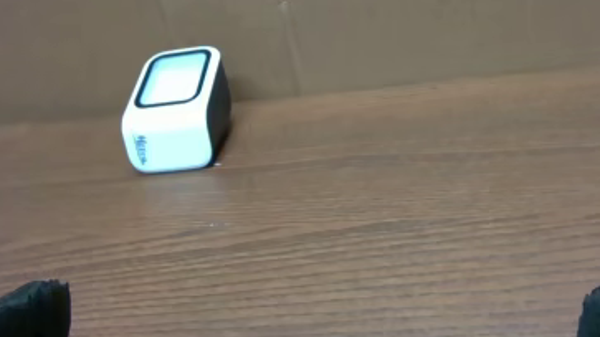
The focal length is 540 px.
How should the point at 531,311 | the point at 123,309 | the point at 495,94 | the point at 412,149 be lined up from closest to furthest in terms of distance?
the point at 531,311 < the point at 123,309 < the point at 412,149 < the point at 495,94

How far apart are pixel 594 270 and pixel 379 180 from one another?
0.18 m

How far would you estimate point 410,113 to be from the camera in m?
0.55

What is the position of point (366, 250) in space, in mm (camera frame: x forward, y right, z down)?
(387, 48, 57)

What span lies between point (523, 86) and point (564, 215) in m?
0.22

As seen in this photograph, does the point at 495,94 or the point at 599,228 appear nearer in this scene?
the point at 599,228

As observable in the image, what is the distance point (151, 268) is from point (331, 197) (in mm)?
151

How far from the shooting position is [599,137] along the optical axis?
17.46 inches

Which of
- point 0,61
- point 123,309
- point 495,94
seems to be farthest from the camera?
point 0,61

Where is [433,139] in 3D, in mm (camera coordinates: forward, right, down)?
(497, 126, -27)

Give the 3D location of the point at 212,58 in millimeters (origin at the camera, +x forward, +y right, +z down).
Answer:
(561, -91, -116)

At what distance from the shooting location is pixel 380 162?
1.582 ft

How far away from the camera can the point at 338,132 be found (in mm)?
545

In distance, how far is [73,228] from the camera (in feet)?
1.62

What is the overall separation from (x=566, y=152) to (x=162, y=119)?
1.191 feet

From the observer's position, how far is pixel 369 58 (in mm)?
611

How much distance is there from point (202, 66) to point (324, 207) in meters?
0.22

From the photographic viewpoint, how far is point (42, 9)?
0.67 meters

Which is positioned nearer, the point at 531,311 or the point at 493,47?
the point at 531,311

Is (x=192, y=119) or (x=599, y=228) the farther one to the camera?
(x=192, y=119)

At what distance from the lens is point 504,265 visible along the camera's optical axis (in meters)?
0.35

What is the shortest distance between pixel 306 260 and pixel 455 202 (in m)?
0.12

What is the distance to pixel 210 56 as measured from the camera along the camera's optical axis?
1.848 ft
